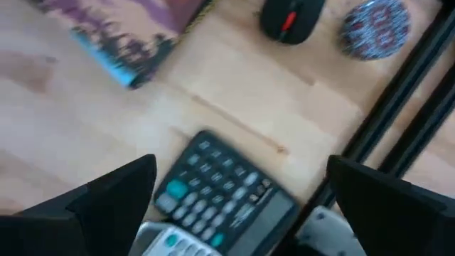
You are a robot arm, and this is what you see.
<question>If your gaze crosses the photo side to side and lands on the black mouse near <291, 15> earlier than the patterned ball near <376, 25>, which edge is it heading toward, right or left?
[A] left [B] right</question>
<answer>B</answer>
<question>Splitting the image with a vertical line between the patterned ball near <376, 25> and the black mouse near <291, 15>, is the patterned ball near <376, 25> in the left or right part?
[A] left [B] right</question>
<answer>B</answer>
